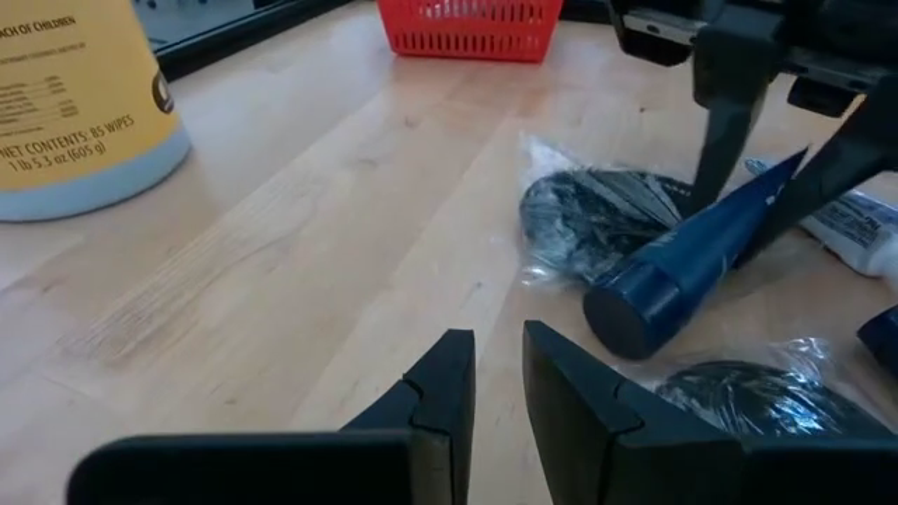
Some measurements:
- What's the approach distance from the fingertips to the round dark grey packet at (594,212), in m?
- 0.101 m in the pointing direction.
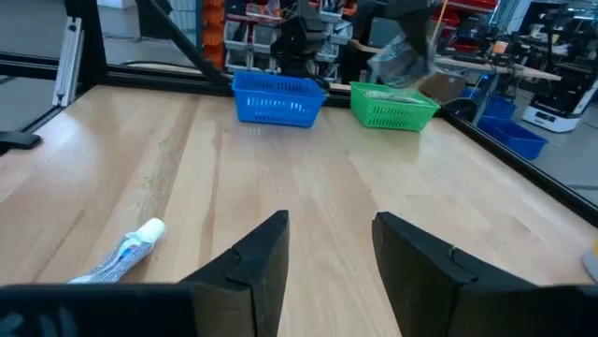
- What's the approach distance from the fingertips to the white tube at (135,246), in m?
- 0.100 m in the pointing direction.
